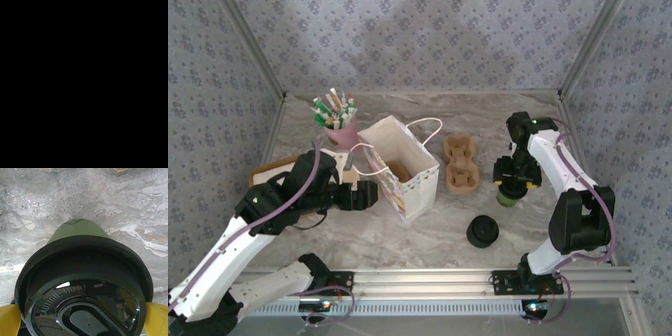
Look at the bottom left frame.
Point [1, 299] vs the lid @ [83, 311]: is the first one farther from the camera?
Yep.

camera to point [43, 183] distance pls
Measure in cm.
16.3 centimetres.

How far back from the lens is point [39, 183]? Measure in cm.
16.3 centimetres.

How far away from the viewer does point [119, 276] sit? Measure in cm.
7.3 centimetres.

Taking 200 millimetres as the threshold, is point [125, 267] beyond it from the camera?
Nope.

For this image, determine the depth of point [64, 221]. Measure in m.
0.183 metres.

